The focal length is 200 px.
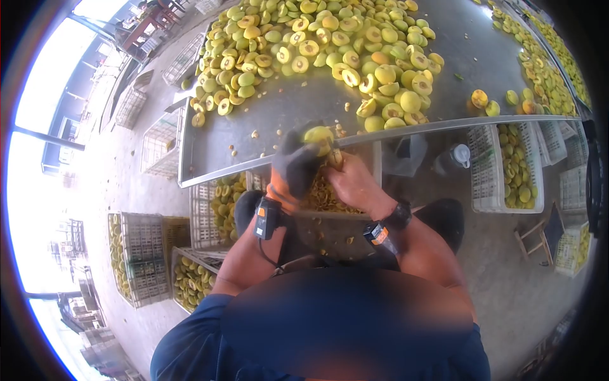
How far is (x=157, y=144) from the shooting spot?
1.17 metres

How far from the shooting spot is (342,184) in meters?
0.33

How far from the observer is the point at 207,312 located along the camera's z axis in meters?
0.22

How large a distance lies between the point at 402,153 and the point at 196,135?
0.88 meters

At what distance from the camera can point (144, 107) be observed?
5.530 feet

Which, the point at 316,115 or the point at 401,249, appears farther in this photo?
the point at 316,115

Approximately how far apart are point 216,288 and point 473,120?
78.2cm

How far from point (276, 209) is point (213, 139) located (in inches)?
18.70

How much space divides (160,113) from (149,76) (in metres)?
1.48

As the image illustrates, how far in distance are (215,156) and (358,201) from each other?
20.39 inches

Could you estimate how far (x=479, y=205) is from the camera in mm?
673

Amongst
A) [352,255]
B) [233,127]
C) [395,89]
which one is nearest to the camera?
[395,89]

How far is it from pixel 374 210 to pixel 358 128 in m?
0.30

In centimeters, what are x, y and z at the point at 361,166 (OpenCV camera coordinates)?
(9.9, -3.9, 33.3)

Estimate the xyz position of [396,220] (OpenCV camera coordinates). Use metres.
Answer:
(0.151, 0.053, 0.297)

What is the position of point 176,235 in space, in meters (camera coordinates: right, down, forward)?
(-0.722, 0.259, 0.904)

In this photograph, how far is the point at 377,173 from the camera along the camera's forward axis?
0.61m

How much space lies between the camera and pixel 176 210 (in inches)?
44.12

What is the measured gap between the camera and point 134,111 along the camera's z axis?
5.400ft

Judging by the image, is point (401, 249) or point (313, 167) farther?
point (313, 167)

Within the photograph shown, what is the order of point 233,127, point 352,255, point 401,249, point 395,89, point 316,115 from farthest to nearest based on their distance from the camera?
point 352,255, point 233,127, point 316,115, point 395,89, point 401,249

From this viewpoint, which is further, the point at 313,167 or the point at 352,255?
the point at 352,255

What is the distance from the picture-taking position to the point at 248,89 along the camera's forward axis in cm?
60.3
